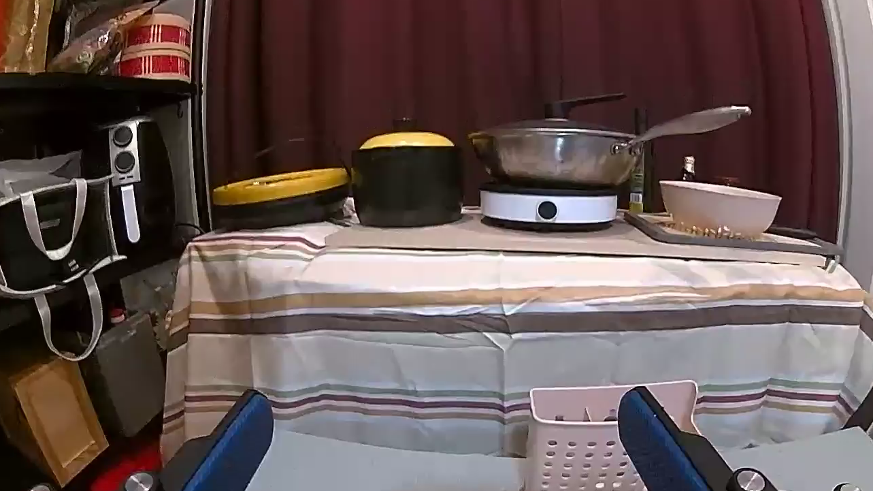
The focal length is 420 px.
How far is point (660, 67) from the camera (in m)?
0.891
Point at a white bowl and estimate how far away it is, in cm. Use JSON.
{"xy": [716, 209], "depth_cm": 55.8}
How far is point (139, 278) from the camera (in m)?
0.803
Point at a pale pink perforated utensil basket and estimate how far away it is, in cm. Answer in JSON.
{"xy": [580, 470], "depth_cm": 37.2}
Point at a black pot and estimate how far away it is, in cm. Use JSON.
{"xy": [405, 175], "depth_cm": 72.8}
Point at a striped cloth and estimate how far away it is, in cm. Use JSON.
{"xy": [417, 351], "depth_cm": 61.2}
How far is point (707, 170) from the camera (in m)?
0.941
